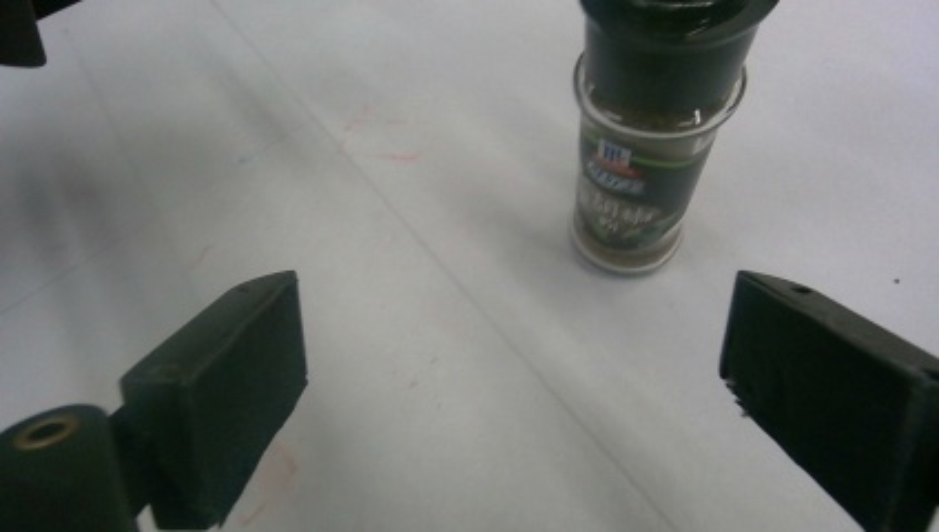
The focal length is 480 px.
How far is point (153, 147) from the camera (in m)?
0.261
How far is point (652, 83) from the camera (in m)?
0.107
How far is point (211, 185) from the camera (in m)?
0.240
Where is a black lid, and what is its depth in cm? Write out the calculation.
Pixel: (667, 45)
Edges: (585, 56), (745, 56)
Apparent size = 745 - 585 = 160 px
Physical size ≈ 3.4 cm
Distance from the camera = focal length · physical size / apparent size = 480 · 3.4 / 160 = 10.2 cm
